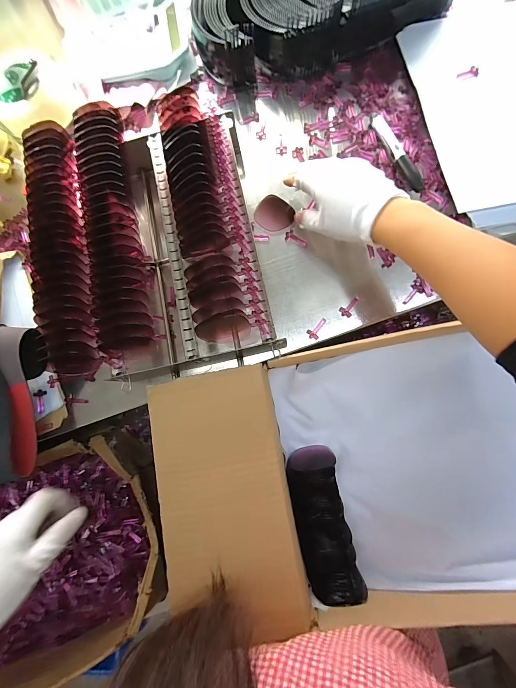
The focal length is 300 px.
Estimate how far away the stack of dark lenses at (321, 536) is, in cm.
35.3
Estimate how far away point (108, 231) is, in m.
0.31
